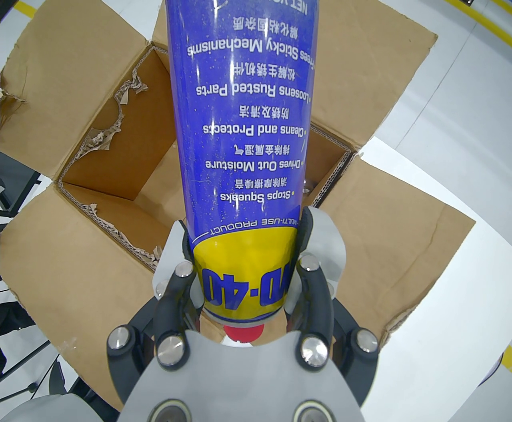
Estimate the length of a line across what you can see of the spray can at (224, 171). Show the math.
Real size: about 5.6 cm
Edges: (180, 171), (304, 171)
Size in the image = 304 - 180 = 124 px
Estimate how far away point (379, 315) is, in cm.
17.3
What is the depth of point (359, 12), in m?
0.166
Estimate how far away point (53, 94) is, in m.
0.216
